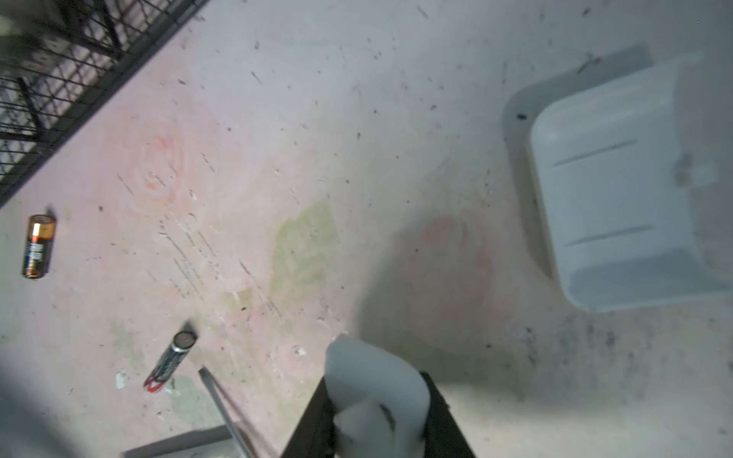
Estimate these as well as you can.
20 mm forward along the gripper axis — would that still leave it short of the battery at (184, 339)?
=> yes
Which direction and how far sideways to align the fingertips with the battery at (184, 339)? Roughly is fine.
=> 98 mm to the left
